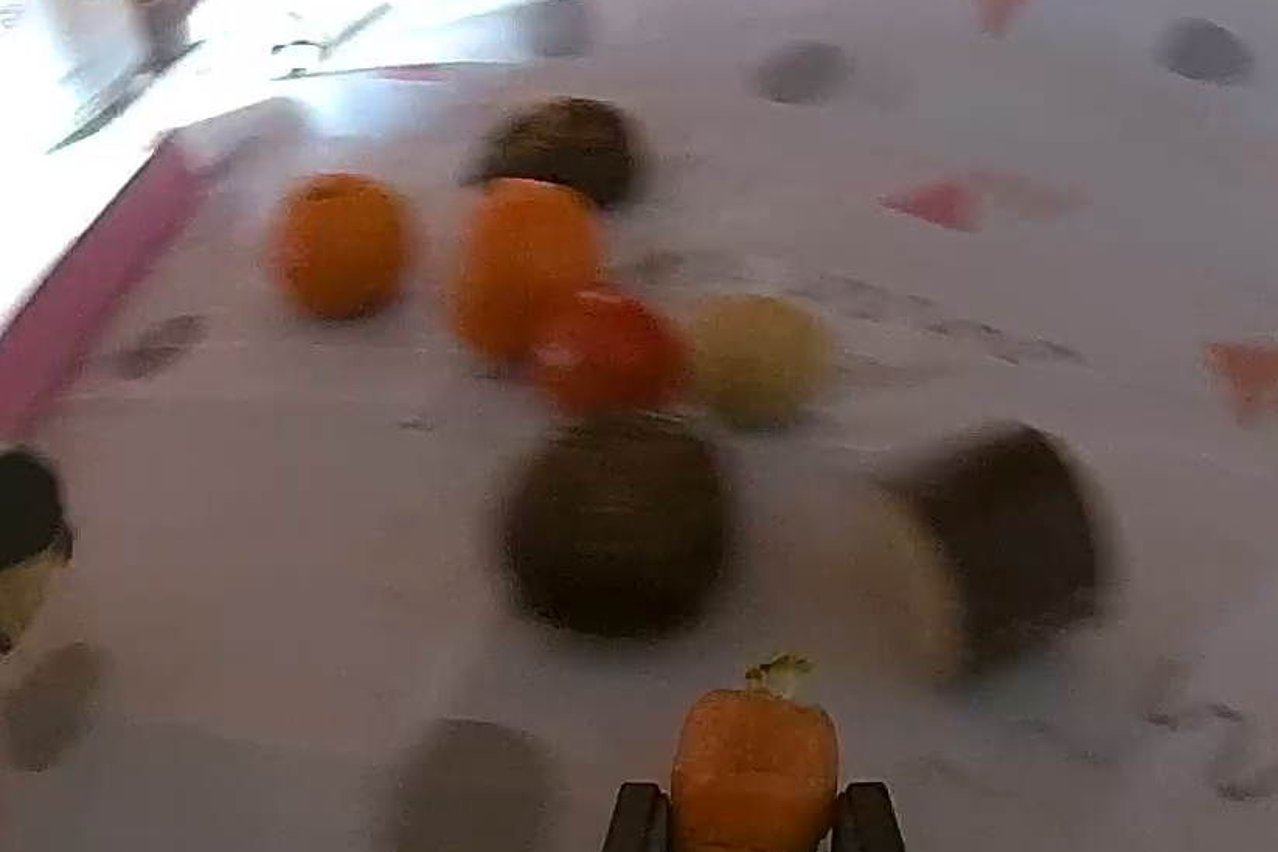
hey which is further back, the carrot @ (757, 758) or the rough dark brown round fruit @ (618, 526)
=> The rough dark brown round fruit.
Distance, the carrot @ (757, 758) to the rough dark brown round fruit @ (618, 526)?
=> 5.1 centimeters.
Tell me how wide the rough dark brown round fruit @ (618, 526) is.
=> 3.7 centimeters.
